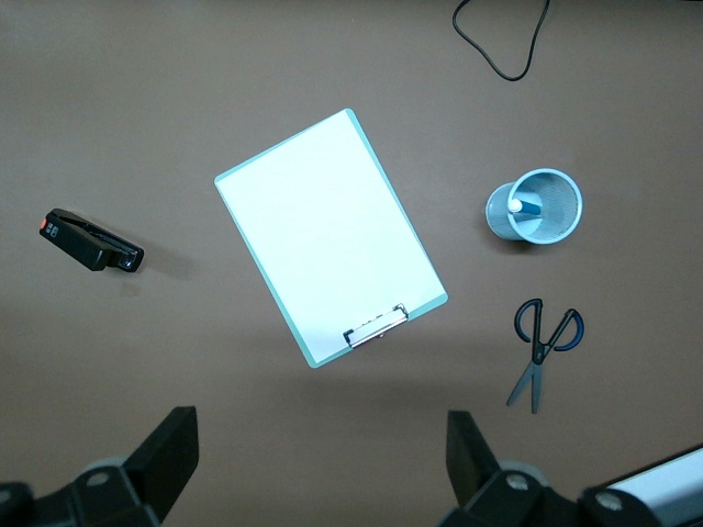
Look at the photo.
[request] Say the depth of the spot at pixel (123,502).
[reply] 9.7 centimeters.
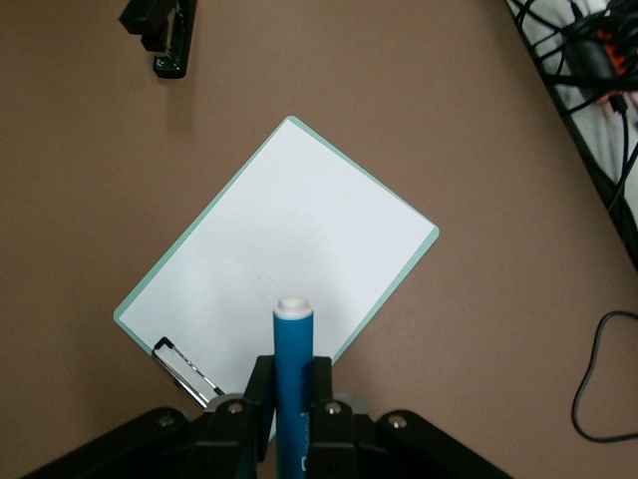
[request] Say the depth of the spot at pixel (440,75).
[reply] 45.1 centimeters.
